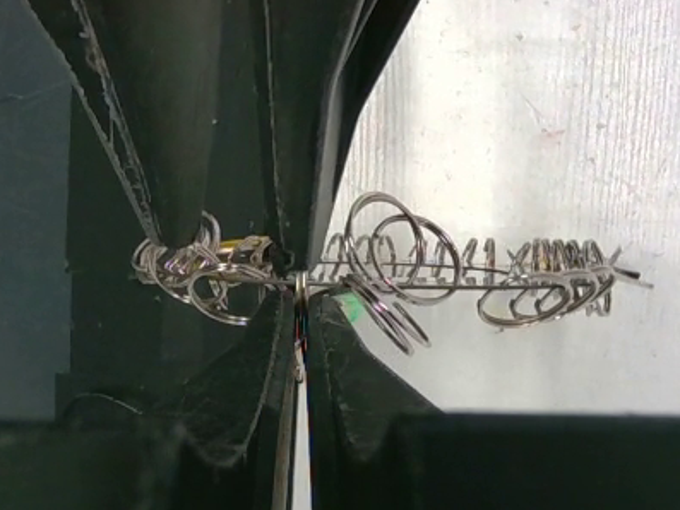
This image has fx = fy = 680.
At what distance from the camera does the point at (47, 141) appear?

It's roughly 0.419 meters from the lens.

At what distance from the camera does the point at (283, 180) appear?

It's roughly 0.099 meters from the lens.

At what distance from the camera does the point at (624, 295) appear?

It's roughly 0.336 meters from the lens.

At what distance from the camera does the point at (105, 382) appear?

It's roughly 0.416 meters from the lens.

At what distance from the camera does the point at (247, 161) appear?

It's roughly 0.386 meters from the lens.

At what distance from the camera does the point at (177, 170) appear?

It's roughly 0.110 meters from the lens.

